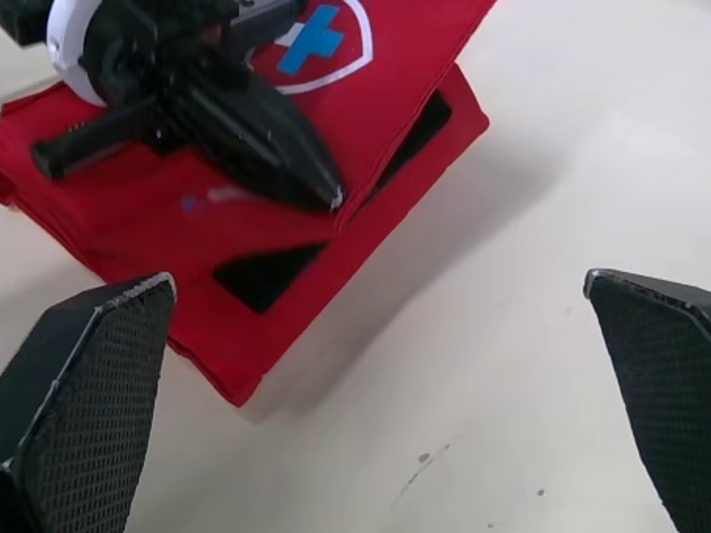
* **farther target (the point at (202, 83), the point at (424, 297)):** The point at (424, 297)
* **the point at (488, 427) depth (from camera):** 21.2 cm
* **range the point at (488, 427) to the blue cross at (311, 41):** 16.3 cm
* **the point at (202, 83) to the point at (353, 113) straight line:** 5.6 cm
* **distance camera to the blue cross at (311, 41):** 24.5 cm
